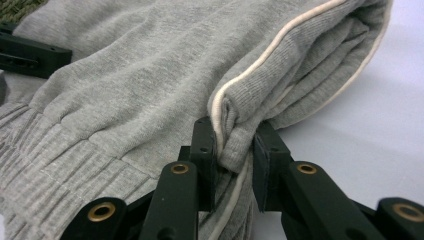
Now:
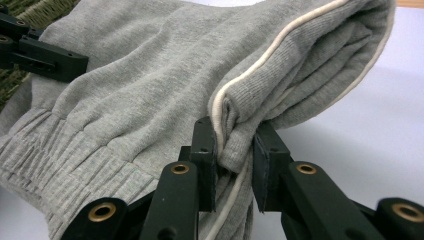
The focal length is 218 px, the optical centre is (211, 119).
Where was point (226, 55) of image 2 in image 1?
moved
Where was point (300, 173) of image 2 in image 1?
on the gripper
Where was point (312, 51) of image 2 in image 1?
moved
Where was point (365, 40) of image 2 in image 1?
moved
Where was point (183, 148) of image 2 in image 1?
on the gripper
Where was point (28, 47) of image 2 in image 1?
moved
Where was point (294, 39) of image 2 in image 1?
moved
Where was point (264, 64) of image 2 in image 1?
moved
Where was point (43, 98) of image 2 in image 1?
moved
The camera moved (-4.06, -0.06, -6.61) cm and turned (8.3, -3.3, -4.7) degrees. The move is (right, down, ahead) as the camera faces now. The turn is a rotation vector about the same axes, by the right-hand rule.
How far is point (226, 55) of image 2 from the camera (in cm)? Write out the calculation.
In image 1: it moved, so can't triangulate
Estimated depth ≈ 9.6 cm
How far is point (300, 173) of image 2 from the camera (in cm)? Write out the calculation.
In image 1: it moves with the camera, so can't triangulate
Estimated depth ≈ 6.6 cm
